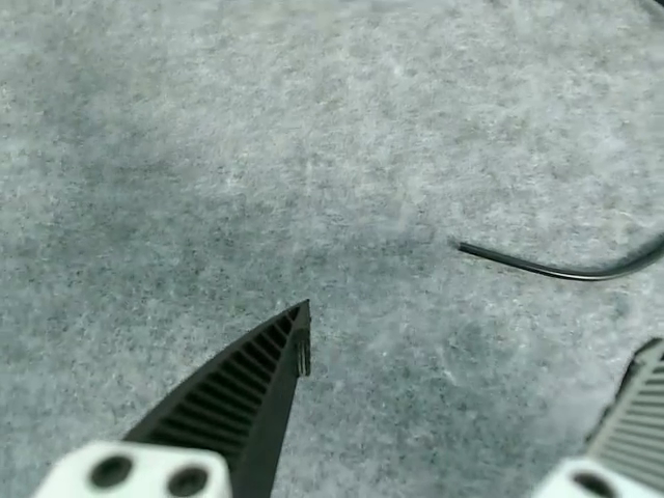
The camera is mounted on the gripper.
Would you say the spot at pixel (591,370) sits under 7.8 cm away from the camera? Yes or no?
no
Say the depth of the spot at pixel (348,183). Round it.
roughly 0.18 m
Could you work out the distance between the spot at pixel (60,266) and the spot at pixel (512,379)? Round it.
roughly 0.17 m
